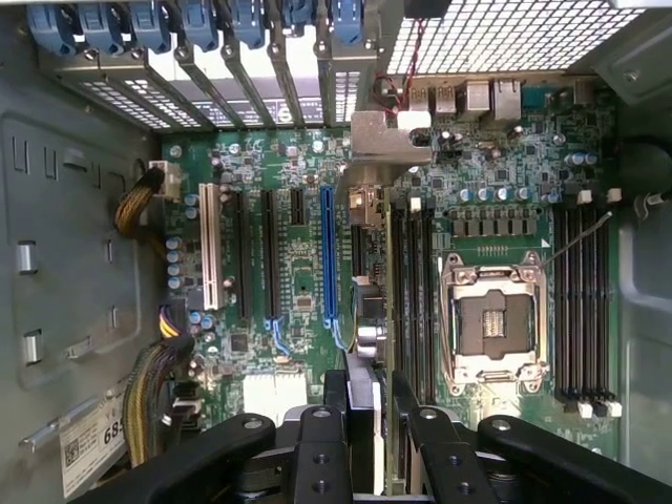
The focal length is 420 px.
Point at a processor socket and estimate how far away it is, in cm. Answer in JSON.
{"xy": [494, 305], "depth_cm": 29.1}
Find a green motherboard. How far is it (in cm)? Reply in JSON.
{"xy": [238, 349], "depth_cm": 29.4}
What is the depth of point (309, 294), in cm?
29.3
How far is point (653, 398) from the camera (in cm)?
26.7
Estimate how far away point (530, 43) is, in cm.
21.3
